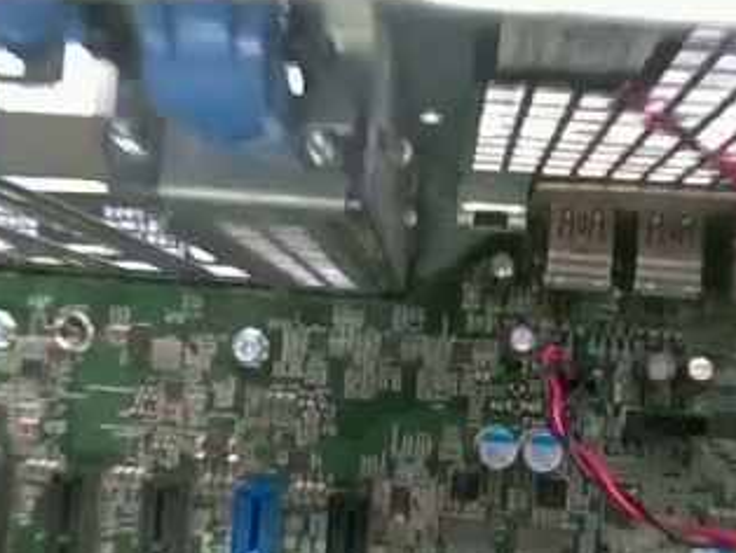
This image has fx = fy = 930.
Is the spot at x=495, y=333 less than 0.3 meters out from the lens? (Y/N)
Y
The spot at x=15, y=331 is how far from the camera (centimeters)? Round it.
around 21 centimeters
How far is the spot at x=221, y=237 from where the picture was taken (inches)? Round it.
around 5 inches
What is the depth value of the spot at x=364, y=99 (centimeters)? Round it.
around 10 centimeters
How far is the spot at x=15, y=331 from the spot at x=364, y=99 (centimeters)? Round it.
around 14 centimeters
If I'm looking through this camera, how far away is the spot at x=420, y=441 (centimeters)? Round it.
around 20 centimeters
